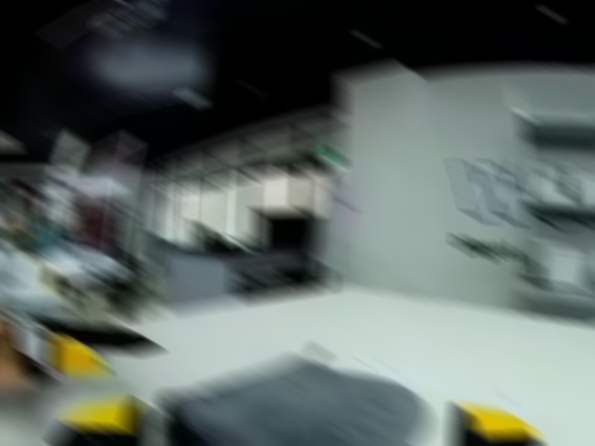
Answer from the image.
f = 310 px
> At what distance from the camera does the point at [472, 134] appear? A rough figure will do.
2.3 m
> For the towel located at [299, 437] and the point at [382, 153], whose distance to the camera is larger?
the point at [382, 153]
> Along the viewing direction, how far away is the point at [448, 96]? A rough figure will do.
2.4 m
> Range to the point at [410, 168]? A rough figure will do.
2.6 m
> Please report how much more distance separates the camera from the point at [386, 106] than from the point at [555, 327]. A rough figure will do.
2.2 m
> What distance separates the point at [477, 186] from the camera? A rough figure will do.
2.3 m
